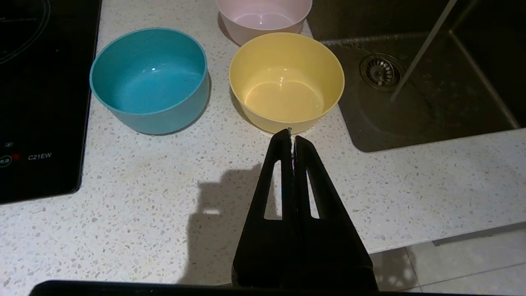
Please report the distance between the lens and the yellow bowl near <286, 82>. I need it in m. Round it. The yellow bowl near <286, 82> sits about 0.34 m away.
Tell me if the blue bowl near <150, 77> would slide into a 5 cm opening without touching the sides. no
